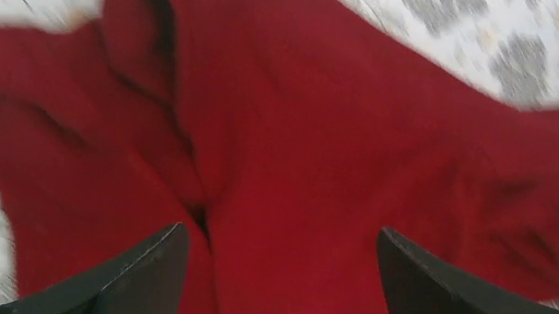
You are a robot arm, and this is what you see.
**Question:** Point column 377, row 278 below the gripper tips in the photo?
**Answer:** Yes.

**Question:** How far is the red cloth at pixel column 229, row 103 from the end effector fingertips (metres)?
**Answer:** Around 0.143 m.

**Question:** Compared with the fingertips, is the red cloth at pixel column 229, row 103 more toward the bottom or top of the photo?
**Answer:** Top.

